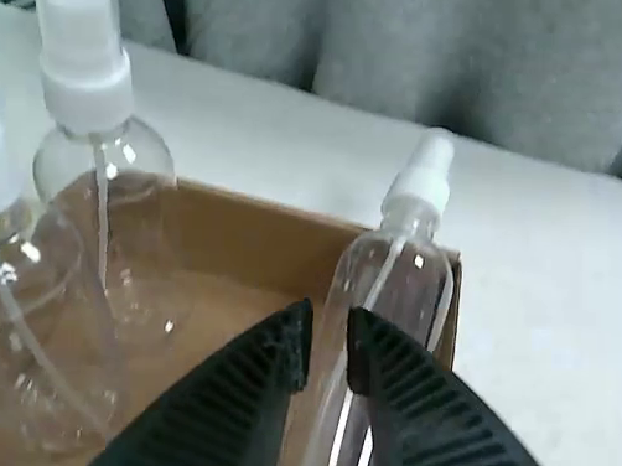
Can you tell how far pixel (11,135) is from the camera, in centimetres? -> 35 cm.
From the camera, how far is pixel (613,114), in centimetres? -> 33 cm.
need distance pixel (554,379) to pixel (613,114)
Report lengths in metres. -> 0.17 m.
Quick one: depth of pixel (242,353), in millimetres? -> 113 mm.
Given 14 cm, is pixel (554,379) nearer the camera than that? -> No.
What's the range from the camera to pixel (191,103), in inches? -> 15 in.
